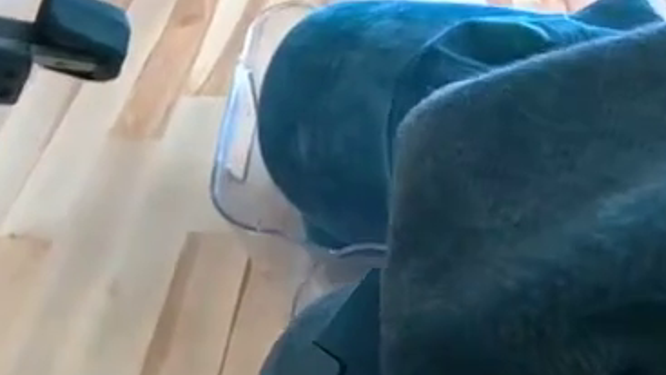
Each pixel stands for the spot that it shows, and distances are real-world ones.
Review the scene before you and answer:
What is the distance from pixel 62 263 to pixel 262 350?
0.485ft

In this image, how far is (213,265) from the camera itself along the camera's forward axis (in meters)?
0.372

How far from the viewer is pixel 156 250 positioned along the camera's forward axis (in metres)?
0.382

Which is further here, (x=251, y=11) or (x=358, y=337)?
(x=251, y=11)

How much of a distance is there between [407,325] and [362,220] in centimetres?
24.3

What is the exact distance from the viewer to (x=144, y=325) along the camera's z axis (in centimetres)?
34.8

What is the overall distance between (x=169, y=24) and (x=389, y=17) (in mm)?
295

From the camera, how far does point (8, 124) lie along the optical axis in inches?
18.62

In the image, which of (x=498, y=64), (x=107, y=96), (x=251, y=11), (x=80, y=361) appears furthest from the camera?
(x=251, y=11)

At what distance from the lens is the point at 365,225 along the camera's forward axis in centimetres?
31.2

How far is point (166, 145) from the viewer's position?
1.457 feet

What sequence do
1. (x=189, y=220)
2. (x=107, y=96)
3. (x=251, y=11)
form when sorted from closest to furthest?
1. (x=189, y=220)
2. (x=107, y=96)
3. (x=251, y=11)

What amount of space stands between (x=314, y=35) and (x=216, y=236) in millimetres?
147

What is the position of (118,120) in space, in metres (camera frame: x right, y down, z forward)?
(-0.165, -0.052, 0.466)

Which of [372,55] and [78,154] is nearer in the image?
[372,55]

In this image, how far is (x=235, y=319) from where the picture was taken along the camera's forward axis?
1.133 feet

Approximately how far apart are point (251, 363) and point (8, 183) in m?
0.236

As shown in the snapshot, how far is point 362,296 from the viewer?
91 millimetres

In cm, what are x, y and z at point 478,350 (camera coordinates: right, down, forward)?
(1.6, 1.8, 6.3)

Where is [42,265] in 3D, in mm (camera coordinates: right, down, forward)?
(-184, 50, 382)

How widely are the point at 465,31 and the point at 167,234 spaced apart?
0.743 ft

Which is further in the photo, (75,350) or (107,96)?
(107,96)

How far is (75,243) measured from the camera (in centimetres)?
39.1
